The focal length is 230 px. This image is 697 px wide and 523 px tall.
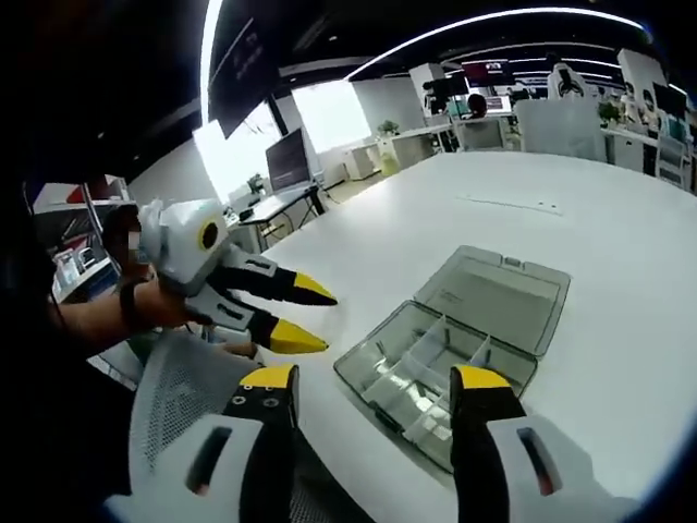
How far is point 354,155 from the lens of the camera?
14.151ft

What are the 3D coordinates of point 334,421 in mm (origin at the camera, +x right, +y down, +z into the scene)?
(-34, 170, 205)

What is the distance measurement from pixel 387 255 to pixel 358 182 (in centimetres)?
440.8

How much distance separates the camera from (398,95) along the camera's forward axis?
4.91 meters

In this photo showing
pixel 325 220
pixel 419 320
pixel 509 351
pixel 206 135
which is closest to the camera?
pixel 509 351

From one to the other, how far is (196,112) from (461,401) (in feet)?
16.29

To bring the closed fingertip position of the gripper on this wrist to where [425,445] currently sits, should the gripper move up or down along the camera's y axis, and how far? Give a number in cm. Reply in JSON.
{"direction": "down", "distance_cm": 10.9}

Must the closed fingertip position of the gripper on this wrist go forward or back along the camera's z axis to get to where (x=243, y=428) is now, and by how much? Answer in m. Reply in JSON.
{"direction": "back", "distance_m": 0.076}

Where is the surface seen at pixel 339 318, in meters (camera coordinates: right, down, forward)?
(-0.041, 0.083, 0.346)

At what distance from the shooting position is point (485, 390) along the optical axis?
7.7cm

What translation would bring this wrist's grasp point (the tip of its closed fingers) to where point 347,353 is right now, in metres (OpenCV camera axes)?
(-0.030, 0.038, 0.100)

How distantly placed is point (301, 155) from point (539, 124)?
1122mm

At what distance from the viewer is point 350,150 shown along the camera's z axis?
4.30 metres

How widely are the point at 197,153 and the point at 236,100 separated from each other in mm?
3676

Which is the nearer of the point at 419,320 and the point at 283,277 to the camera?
the point at 283,277

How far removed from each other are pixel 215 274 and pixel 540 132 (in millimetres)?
1297

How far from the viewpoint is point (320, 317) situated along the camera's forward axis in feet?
1.19

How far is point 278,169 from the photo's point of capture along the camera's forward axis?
3.118ft

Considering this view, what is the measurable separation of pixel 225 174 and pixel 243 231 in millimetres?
2323

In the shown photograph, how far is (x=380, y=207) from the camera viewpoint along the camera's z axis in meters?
0.69

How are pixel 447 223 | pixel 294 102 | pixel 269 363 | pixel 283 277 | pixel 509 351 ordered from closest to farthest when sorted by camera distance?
pixel 509 351 → pixel 283 277 → pixel 269 363 → pixel 447 223 → pixel 294 102

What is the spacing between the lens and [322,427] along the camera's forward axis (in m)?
0.20

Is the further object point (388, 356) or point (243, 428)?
point (388, 356)

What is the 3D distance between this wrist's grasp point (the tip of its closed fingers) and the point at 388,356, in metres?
0.14

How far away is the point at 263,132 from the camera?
3566 millimetres

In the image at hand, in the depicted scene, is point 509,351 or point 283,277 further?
point 283,277

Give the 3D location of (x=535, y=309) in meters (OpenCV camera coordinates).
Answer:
(0.181, 0.048, 0.192)
